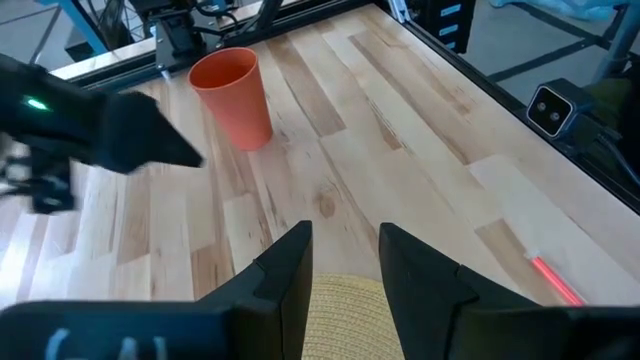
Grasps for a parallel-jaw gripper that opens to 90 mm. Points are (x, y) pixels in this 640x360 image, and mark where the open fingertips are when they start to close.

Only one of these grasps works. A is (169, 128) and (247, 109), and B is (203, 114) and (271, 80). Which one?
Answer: B

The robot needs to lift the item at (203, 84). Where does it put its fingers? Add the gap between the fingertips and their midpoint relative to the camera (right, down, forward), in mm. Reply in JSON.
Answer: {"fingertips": [[196, 102], [266, 74]], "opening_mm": 90, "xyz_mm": [-108, -114, 388]}

